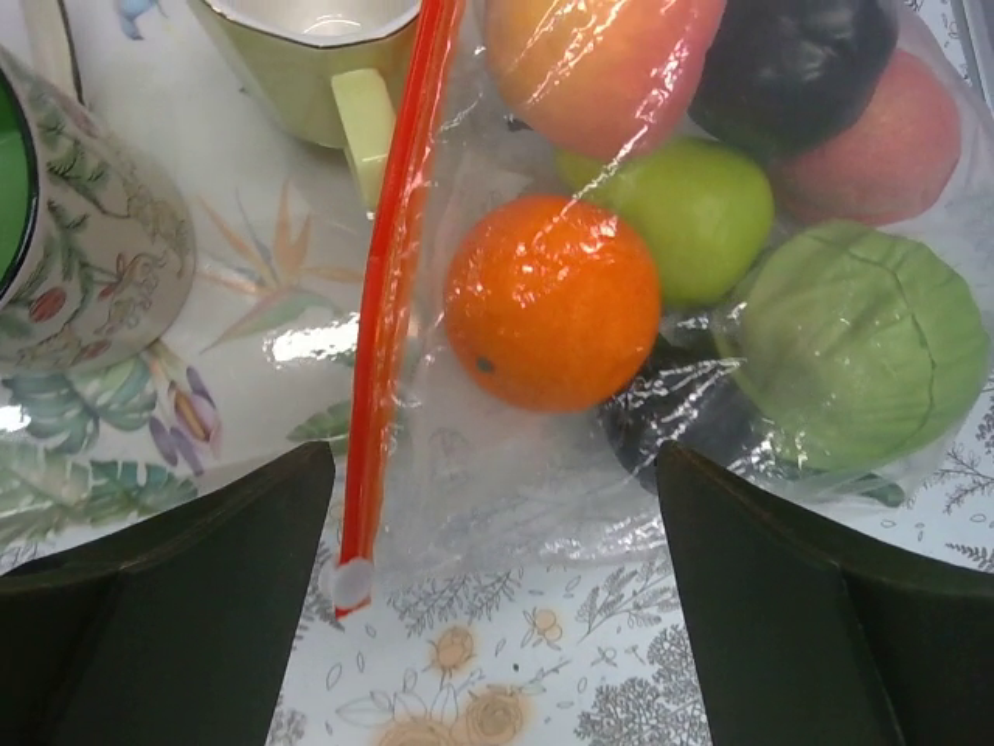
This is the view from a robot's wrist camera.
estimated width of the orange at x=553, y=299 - 2.7 inches.
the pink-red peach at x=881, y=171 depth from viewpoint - 9.0 inches.
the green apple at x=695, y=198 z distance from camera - 8.4 inches.
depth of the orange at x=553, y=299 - 7.1 inches.
